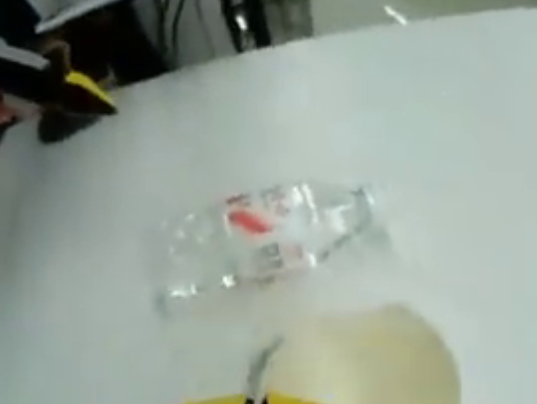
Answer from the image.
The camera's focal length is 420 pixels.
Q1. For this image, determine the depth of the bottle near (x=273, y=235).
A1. About 26.8 cm.

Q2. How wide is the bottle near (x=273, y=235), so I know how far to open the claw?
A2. About 6.1 cm.

